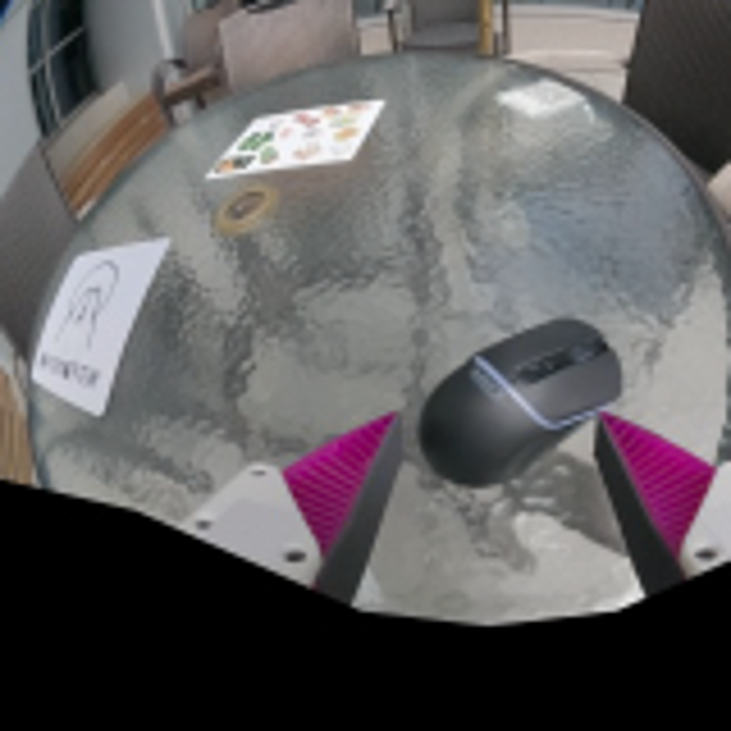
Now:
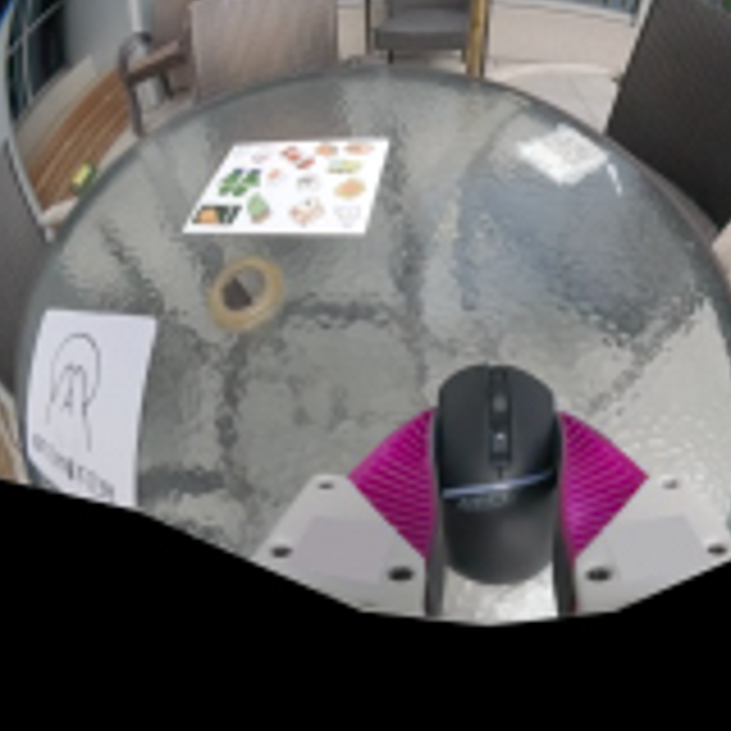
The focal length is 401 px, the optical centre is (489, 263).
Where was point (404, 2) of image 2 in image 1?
[427, 17]
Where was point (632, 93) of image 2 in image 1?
[641, 74]
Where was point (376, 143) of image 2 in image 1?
[374, 103]
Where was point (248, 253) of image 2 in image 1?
[255, 185]
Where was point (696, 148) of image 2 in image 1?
[707, 119]
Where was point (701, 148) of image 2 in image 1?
[711, 118]
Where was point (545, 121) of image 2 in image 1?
[530, 77]
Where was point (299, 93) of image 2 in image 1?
[314, 79]
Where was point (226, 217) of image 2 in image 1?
[241, 165]
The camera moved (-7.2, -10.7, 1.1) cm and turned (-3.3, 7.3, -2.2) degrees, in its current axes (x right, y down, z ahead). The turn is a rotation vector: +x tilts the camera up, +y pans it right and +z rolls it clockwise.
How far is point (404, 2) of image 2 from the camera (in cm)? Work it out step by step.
Match in image 1: (427, 17)
Lens distortion: too large to triangulate
Depth ≈ 188.3 cm
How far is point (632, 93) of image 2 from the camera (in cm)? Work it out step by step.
Match in image 1: (641, 74)
Lens distortion: too large to triangulate
Depth ≈ 98.0 cm
